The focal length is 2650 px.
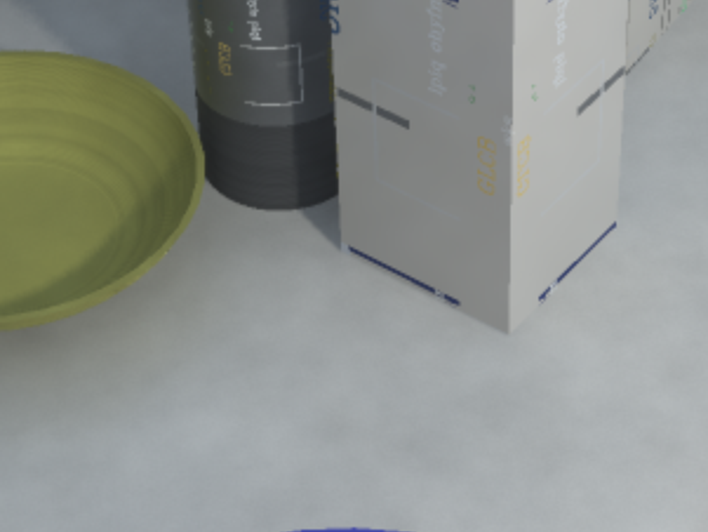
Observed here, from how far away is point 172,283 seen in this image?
939 millimetres

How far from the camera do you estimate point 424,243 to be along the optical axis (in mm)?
914

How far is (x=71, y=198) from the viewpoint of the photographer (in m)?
0.967

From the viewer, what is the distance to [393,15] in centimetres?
85.6

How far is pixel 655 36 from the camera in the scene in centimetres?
102.7
